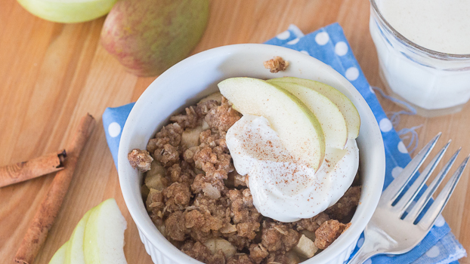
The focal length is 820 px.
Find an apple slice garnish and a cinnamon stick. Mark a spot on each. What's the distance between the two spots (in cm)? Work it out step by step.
Apple slice garnish: pixel (110, 262), depth ≈ 43.2 cm
Cinnamon stick: pixel (54, 197), depth ≈ 45.9 cm
Offset in the image plane ≈ 5.0 cm
Depth offset = 45.9 − 43.2 = 2.7 cm
Distance = √(offset in the image plane² + depth offset²) = √(5.0² + 2.7²) = 5.7 cm
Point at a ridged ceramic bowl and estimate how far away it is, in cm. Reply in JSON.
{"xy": [188, 93], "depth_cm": 43.6}
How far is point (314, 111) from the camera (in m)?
0.399
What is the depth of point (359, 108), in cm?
41.3
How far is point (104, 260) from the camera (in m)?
0.429
